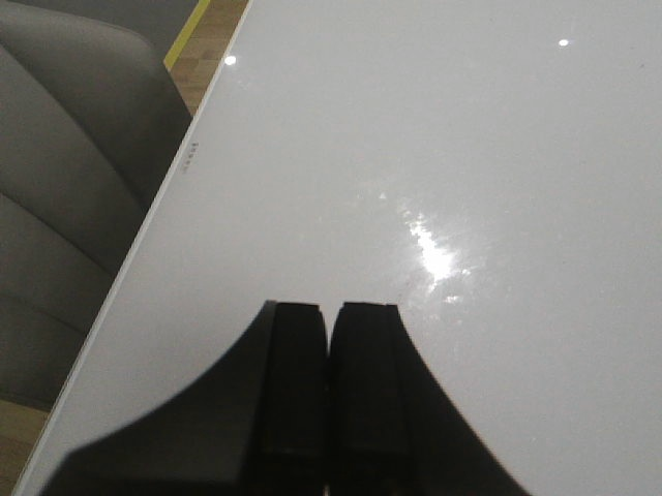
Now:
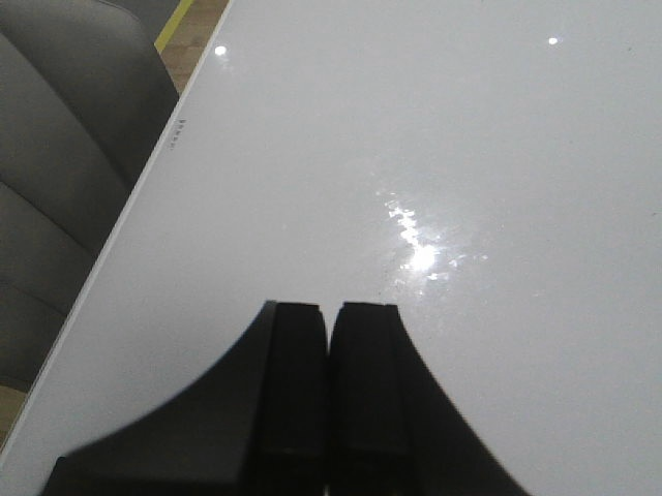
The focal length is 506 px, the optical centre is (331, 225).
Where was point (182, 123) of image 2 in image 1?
[193, 144]
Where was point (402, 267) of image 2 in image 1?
[418, 288]
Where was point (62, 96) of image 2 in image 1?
[75, 119]
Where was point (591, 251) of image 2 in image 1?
[609, 271]
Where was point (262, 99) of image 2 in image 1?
[272, 119]
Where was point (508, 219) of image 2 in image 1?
[523, 238]
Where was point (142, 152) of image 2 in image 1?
[154, 171]
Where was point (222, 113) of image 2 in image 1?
[233, 133]
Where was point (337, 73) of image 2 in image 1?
[347, 91]
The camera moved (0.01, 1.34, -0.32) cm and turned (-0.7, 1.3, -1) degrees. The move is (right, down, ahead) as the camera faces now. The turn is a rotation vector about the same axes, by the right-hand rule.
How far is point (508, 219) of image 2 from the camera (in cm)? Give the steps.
Same point in image 1: (523, 238)
Lens distortion: small
With the camera's turn undone = (523, 238) rotated by (0.7, -1.3, 1) degrees = (510, 235)
Parallax in y = 235 − 219 = 16 px
Pixels from centre = 235 − 225 = 10 px
Depth = (focal length × move down − pixels from centre × move ahead) ÷ parallax = (506 × 1.34 − 10 × (-0.32)) ÷ 16 = (678.04 − (-3.2)) ÷ 16 = 681.24 ÷ 16 = 42.6 cm
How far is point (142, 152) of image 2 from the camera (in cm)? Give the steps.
Same point in image 1: (154, 171)
Lens distortion: small
With the camera's turn undone = (154, 171) rotated by (0.7, -1.3, 1) degrees = (142, 161)
Parallax in y = 161 − 152 = 9 px, too small to triangulate
Depth ≈ 72.7 cm
